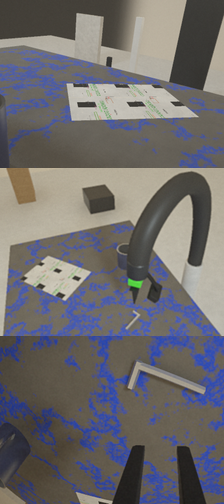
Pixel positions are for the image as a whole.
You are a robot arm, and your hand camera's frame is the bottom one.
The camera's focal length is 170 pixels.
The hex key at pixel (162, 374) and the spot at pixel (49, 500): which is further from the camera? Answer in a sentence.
In terms of distance to the camera, between the hex key at pixel (162, 374) and the spot at pixel (49, 500) the larger belongs to the spot at pixel (49, 500).
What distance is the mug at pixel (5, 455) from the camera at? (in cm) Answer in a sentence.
The mug at pixel (5, 455) is at a depth of 28 cm.
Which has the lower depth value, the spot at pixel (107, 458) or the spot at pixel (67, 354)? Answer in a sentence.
In the depth comparison of the spot at pixel (107, 458) and the spot at pixel (67, 354), the closer one is the spot at pixel (67, 354).
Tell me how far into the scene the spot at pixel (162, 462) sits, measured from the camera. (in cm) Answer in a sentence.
The camera sees the spot at pixel (162, 462) at a depth of 26 cm.
